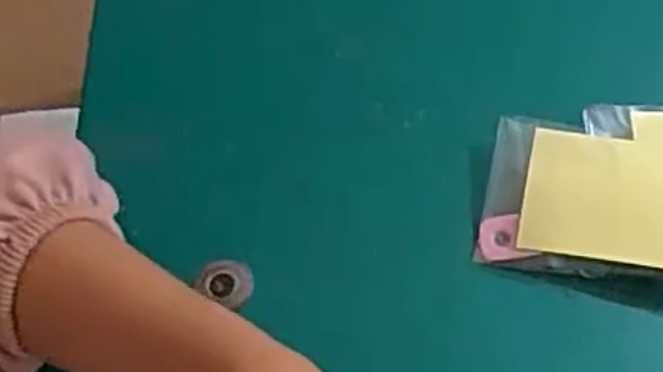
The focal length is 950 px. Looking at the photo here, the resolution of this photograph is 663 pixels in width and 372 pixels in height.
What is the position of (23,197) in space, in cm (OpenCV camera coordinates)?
(-10.7, 0.4, 35.0)

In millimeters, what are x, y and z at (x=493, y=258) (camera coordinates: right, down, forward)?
(73, 33, 422)

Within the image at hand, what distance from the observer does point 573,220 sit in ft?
1.34

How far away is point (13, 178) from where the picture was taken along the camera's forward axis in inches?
13.86

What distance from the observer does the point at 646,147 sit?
1.391 feet

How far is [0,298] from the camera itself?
0.34m

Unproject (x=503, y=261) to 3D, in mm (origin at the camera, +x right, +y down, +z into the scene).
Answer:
(77, 34, 420)

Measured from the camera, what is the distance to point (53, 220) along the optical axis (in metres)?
0.35

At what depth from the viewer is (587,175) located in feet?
1.37

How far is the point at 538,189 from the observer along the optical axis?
420mm

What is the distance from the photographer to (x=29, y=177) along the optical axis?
13.91 inches

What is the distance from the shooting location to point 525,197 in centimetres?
42.0

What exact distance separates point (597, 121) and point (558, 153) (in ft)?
0.12
